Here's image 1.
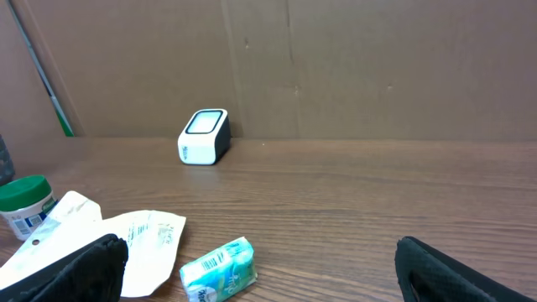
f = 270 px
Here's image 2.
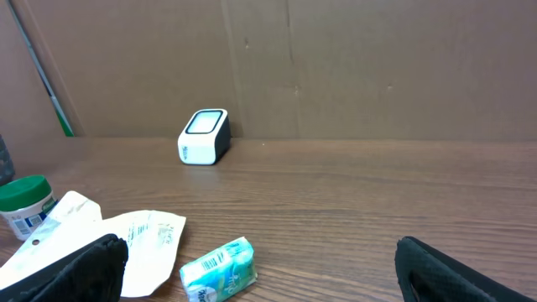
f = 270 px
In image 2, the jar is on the left.
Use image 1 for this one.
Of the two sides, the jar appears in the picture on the left.
